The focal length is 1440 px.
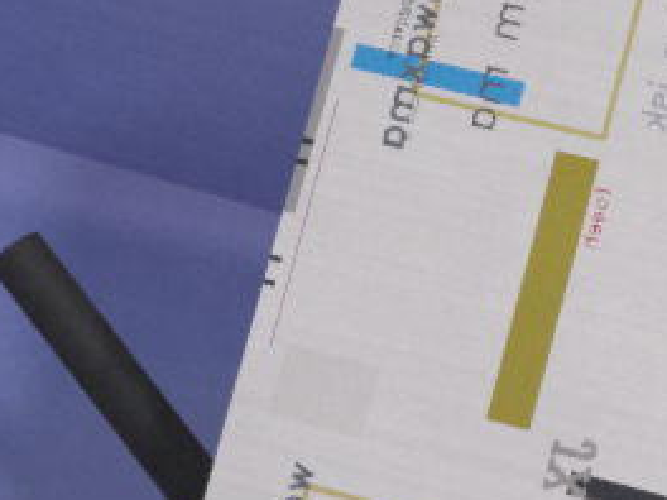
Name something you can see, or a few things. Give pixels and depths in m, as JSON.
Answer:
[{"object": "box", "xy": [559, 448], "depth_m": 0.430}]

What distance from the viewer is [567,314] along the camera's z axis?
1.428 feet

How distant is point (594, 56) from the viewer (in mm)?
446

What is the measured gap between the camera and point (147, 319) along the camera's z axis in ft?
2.43

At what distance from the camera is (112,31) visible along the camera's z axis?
712 mm

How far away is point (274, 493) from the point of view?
1.438 ft

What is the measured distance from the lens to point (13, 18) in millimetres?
734
